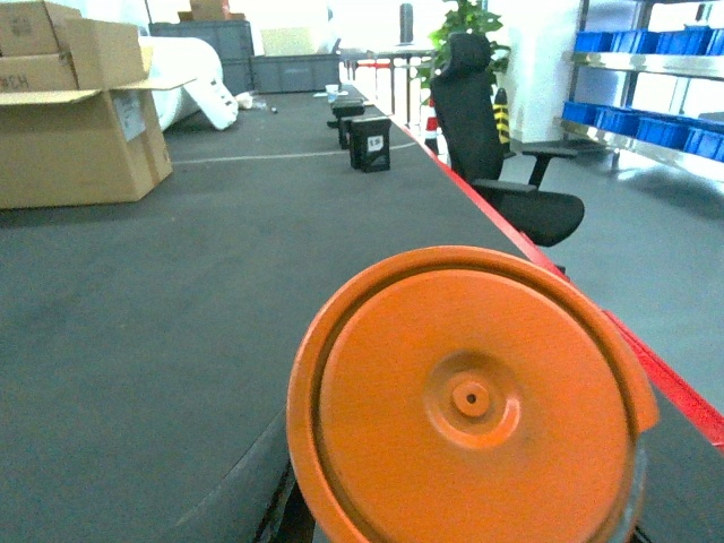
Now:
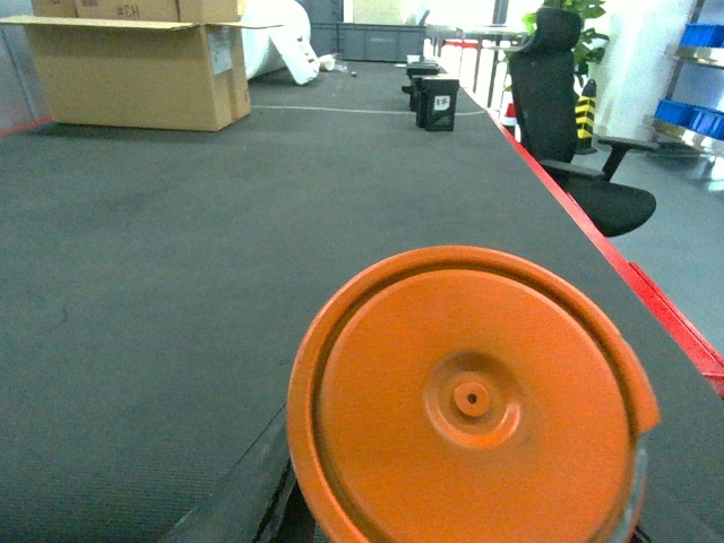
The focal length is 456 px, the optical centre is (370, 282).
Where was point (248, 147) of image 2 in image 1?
[177, 218]
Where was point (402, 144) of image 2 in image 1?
[342, 192]
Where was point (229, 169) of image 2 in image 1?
[159, 250]
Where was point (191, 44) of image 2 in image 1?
[96, 113]
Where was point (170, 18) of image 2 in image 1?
[66, 86]
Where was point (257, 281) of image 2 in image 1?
[219, 409]
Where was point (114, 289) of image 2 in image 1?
[41, 455]
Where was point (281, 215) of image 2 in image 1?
[230, 307]
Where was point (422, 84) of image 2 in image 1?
[353, 126]
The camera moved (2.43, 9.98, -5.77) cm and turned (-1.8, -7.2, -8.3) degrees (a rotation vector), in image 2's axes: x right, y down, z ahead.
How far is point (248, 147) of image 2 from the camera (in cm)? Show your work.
In image 1: (177, 218)
Lens distortion: small
Without the rotation = (177, 218) rotated by (1.8, 7.2, 8.3) degrees = (252, 184)
Parallax in y = 184 − 147 = 37 px
Pixels from centre = 184 − 282 = -98 px
Depth = (focal length × move down − pixels from centre × move ahead) / parallax = (456 × 9.98 − (-98) × (-5.77)) / 37 = (4550.88 − 565.46) / 37 = 3985.42 / 37 = 107.7 cm
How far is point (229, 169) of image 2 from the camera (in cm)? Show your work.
In image 1: (159, 250)
Lens distortion: small
Without the rotation = (159, 250) rotated by (1.8, 7.2, 8.3) degrees = (232, 213)
Parallax in y = 213 − 169 = 44 px
Pixels from centre = 213 − 282 = -69 px
Depth = (focal length × move down − pixels from centre × move ahead) / parallax = (456 × 9.98 − (-69) × (-5.77)) / 44 = (4550.88 − 398.13) / 44 = 4152.75 / 44 = 94.4 cm
